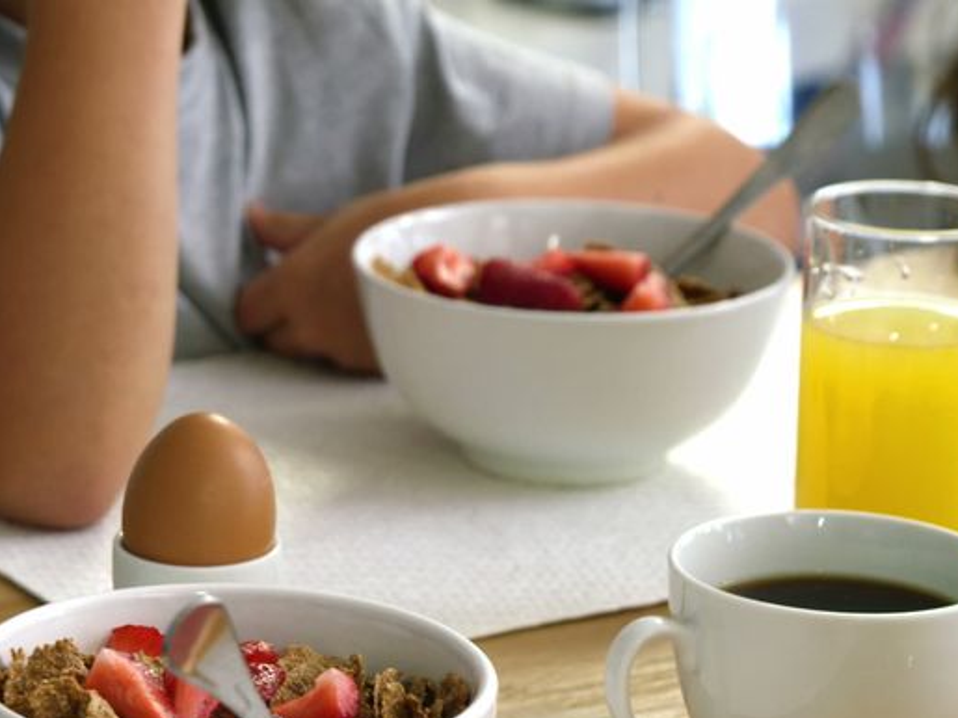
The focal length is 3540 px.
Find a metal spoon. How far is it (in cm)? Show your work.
Position in the image: (774, 170)
Edges: (666, 274), (860, 86)
Size in pixels = sqrt((860 - 666)^2 + (274 - 86)^2) = 270 px
Actual size: about 10.0 cm
Depth = focal length * actual size / size in pixels = 3540 * 10.0 / 270 = 131.1 cm
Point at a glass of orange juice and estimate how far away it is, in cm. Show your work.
Position in the image: (901, 350)
Edges: (893, 514), (910, 181)
Size in pixels = sqrt((910 - 893)^2 + (514 - 181)^2) = 333 px
Actual size: about 11.1 cm
Depth = focal length * actual size / size in pixels = 3540 * 11.1 / 333 = 118.0 cm
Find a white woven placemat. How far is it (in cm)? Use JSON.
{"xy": [486, 521], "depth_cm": 124.1}
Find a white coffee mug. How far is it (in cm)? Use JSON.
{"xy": [821, 666], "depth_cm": 97.6}
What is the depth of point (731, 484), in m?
1.278
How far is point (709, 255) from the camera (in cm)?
135.5
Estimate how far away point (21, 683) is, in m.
0.931
